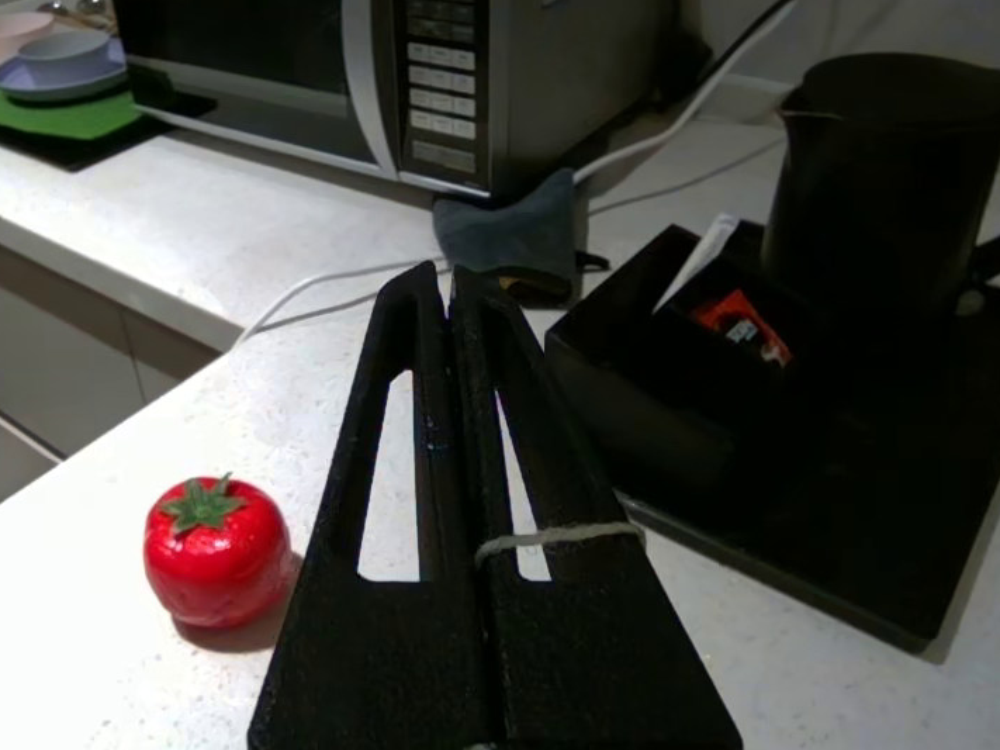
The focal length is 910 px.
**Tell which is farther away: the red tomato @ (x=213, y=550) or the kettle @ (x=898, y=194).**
the kettle

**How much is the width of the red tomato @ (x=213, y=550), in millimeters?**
approx. 74 mm

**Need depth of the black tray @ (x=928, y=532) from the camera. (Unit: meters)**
approx. 0.491 m

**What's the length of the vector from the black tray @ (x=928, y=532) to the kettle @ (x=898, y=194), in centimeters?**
approx. 19.9 cm

